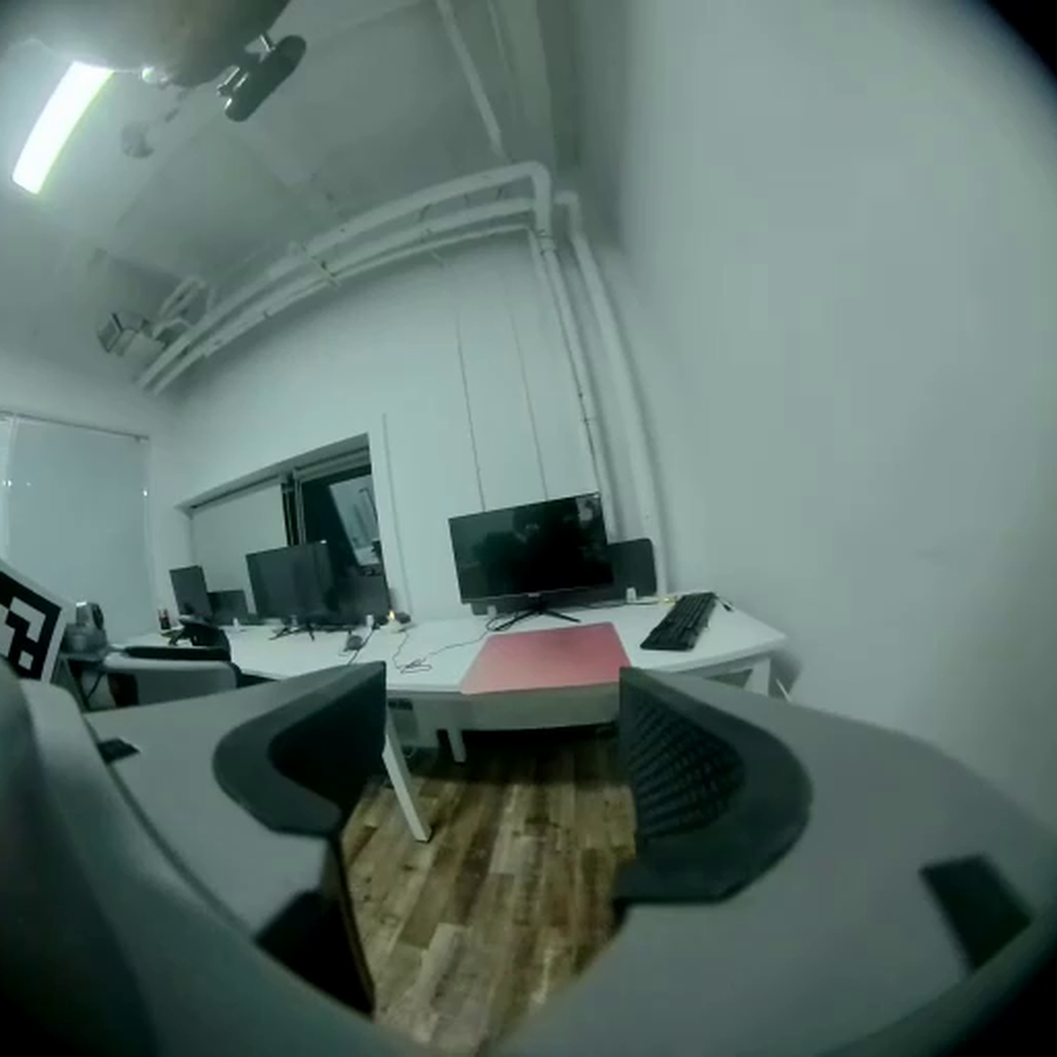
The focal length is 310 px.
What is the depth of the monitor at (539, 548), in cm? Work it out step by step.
Real size ≈ 62.0 cm
Endpoints: (454, 561), (605, 538)
Size in pixels = √((605 − 454)² + (561 − 538)²) = 153 px
Distance = focal length × real size / size in pixels = 310 × 62.0 / 153 = 125.6 cm
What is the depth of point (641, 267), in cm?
122.4
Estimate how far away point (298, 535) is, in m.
1.966
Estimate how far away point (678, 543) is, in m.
1.288
